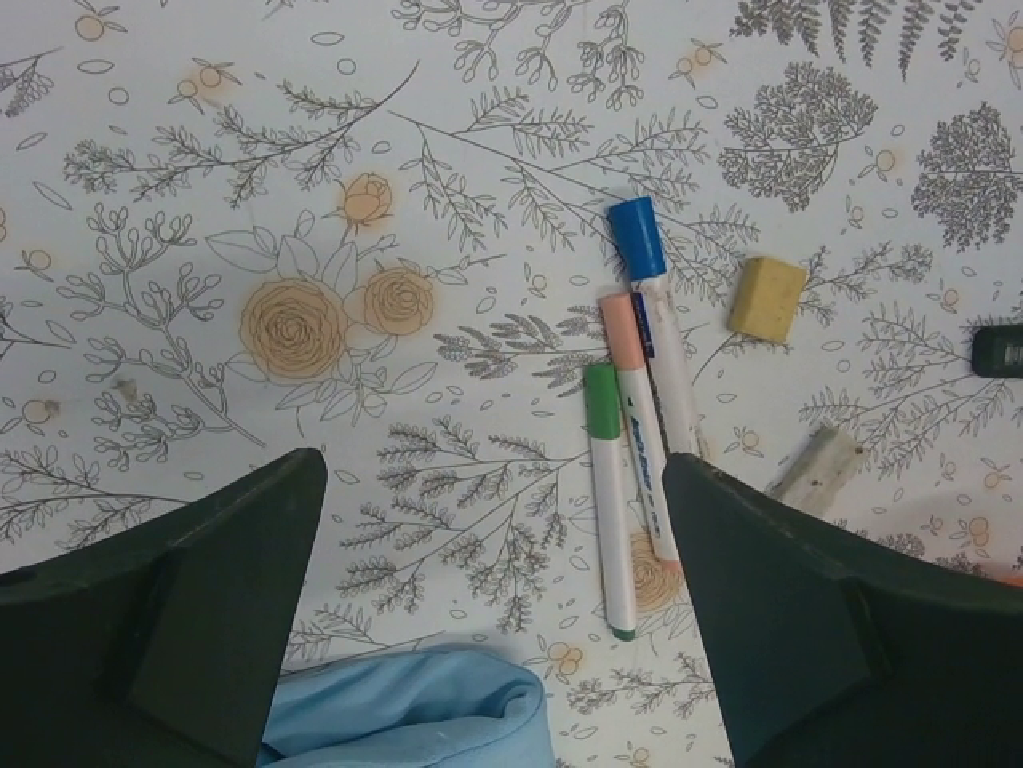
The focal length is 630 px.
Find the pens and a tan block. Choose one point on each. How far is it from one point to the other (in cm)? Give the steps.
Pens: at (616, 480), depth ≈ 26.1 cm
Tan block: at (766, 298), depth ≈ 25.7 cm
Offset in the image plane ≈ 9.7 cm
Depth offset = 26.1 - 25.7 = 0.4 cm
Straight-line distance = √(offset in the image plane² + depth offset²) = √(9.7² + 0.4²) = 9.7 cm
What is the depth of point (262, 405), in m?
0.24
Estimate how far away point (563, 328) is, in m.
0.26
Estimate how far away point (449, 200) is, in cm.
24.1
